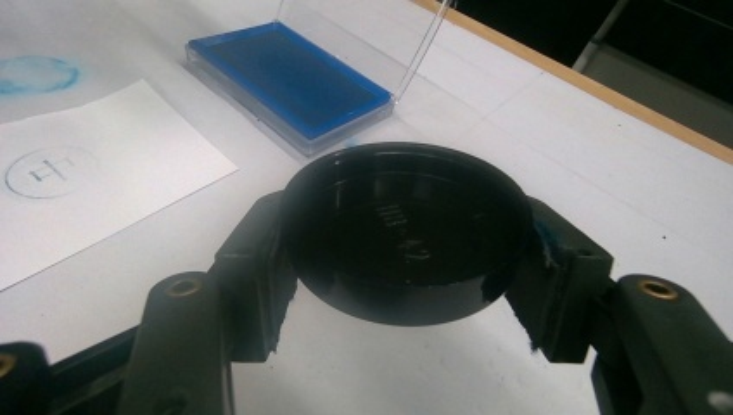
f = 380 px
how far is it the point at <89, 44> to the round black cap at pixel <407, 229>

302mm

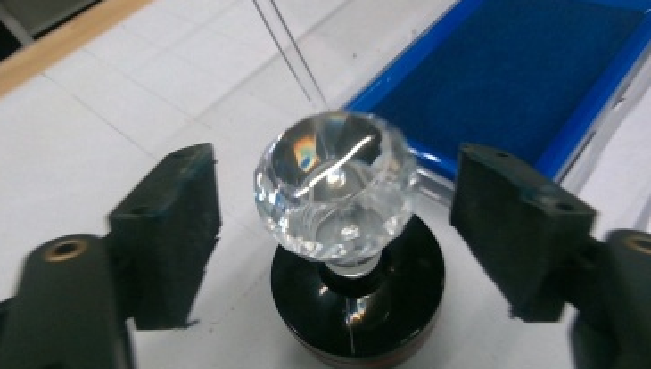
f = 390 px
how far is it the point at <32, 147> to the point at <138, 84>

68mm

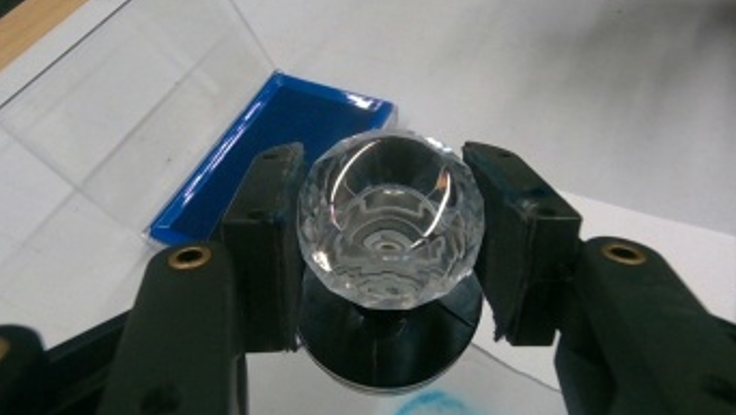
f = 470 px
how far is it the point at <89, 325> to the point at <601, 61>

344mm

